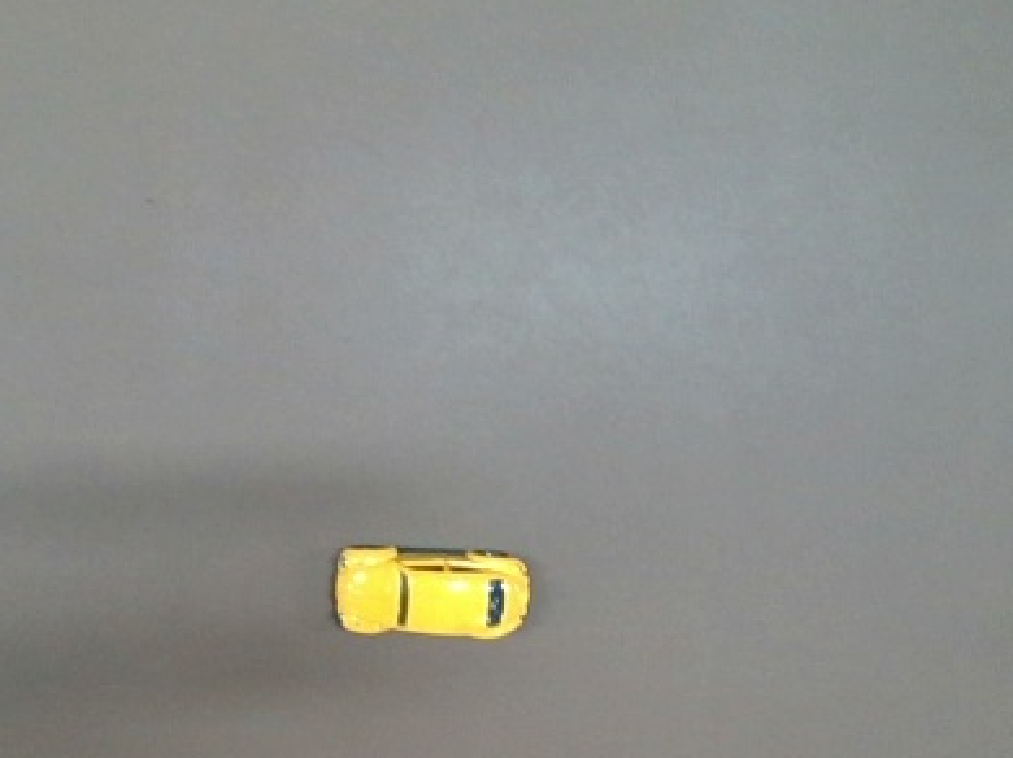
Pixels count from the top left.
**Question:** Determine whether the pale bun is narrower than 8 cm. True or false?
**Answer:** pale bun not found

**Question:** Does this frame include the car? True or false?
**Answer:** true

